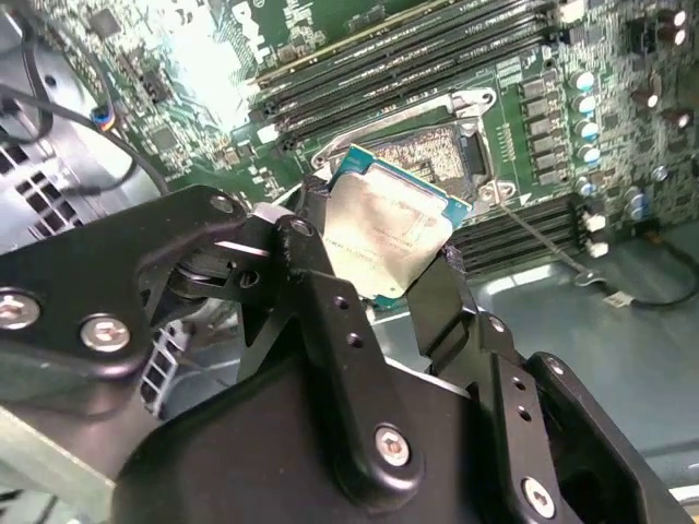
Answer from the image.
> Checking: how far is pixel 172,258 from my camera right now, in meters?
0.083 meters
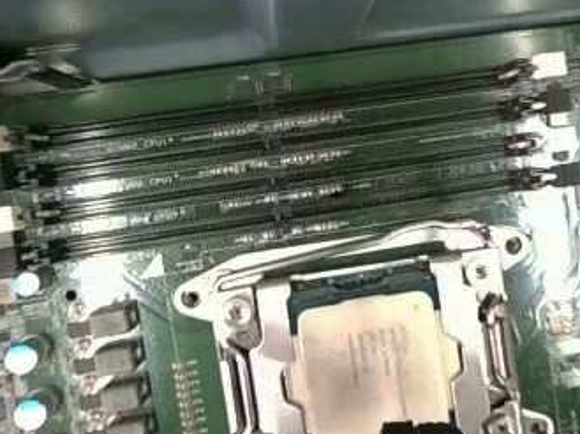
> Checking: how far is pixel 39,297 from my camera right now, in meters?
0.201 meters
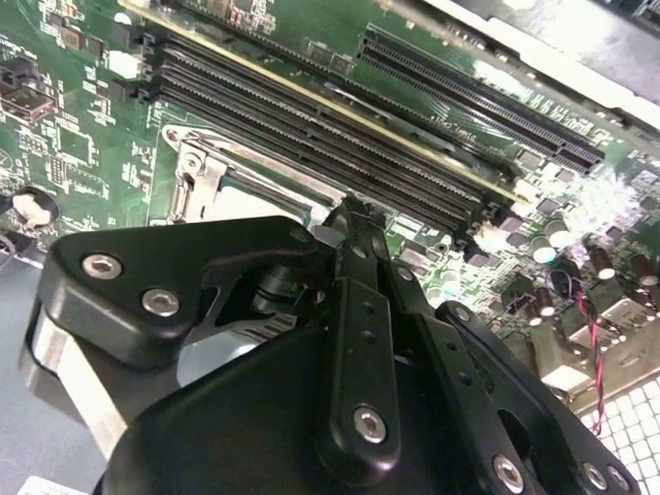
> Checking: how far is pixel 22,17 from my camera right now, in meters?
0.155 meters
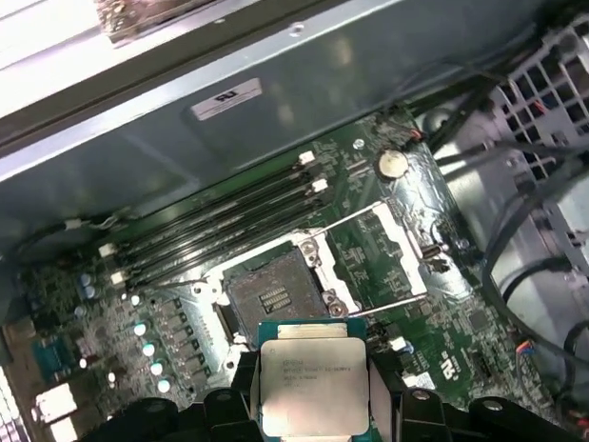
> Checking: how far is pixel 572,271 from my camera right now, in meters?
0.272 meters
